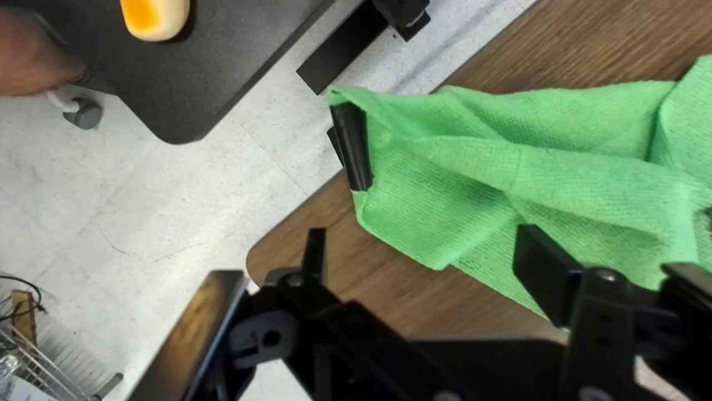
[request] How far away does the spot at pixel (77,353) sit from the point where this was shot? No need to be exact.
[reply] 1146 millimetres
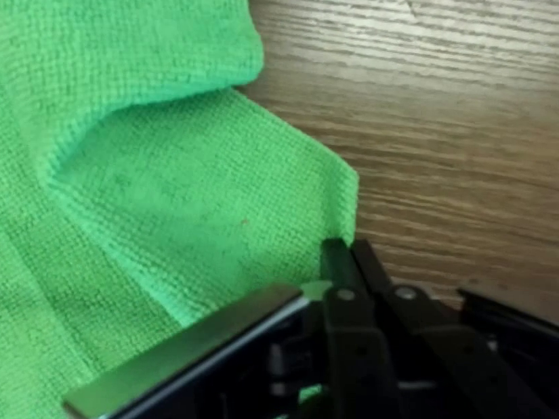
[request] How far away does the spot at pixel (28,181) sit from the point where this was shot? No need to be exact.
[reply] 167 millimetres
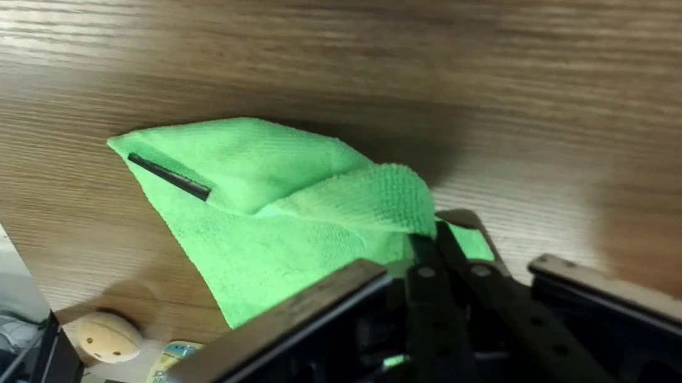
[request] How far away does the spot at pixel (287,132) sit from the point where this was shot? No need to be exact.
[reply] 232 millimetres
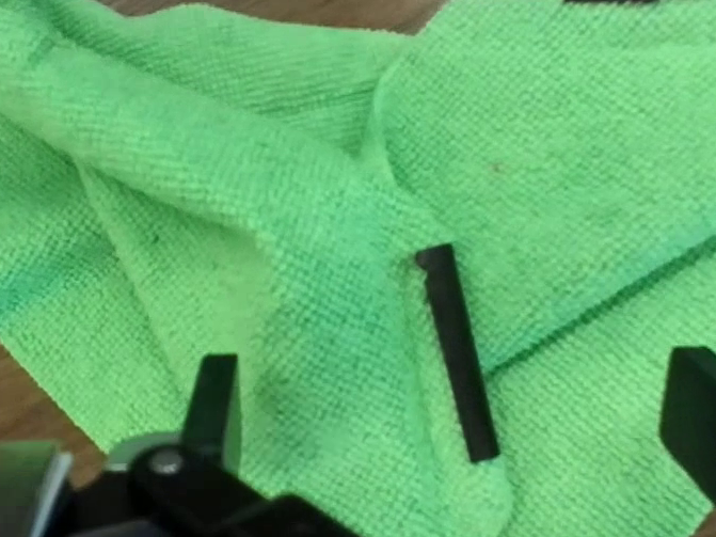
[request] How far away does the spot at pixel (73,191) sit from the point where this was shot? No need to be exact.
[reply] 210 millimetres
